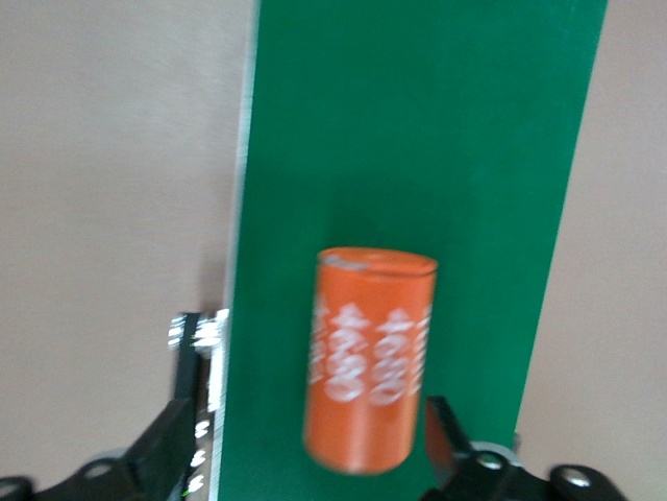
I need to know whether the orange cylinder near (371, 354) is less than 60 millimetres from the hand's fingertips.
yes
